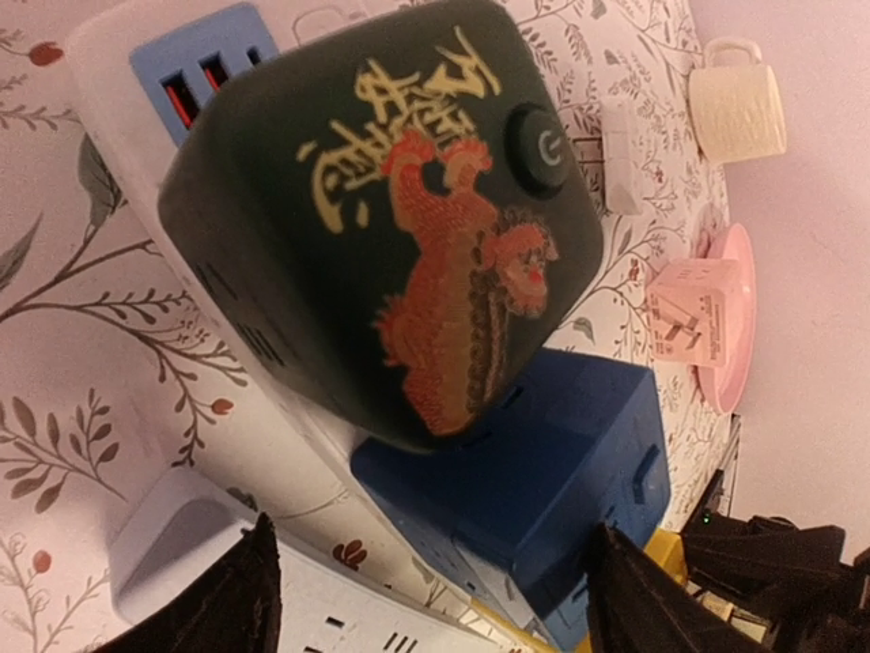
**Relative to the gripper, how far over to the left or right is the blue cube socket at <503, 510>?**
Should be 13 mm to the right.

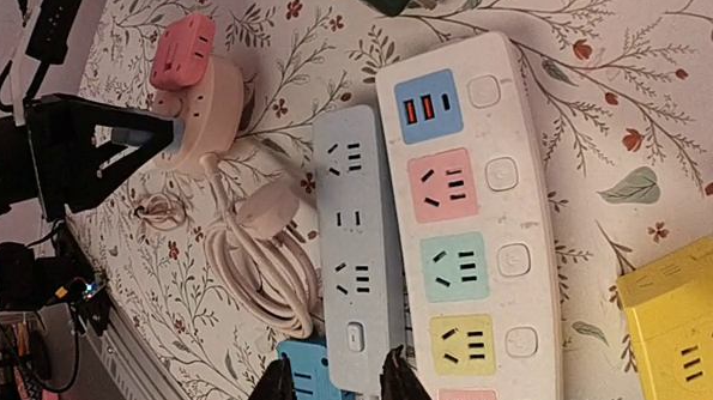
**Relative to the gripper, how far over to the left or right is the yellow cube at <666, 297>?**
Should be 128 mm to the right.

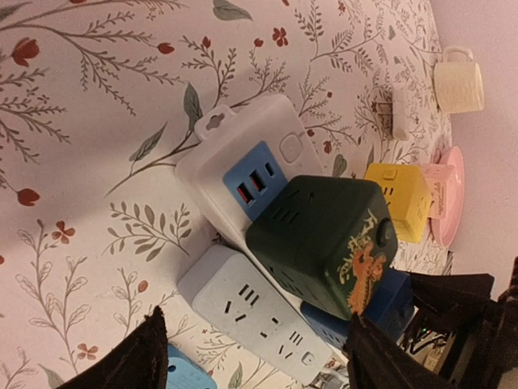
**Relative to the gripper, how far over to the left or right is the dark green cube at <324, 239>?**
Should be 28 mm to the right.

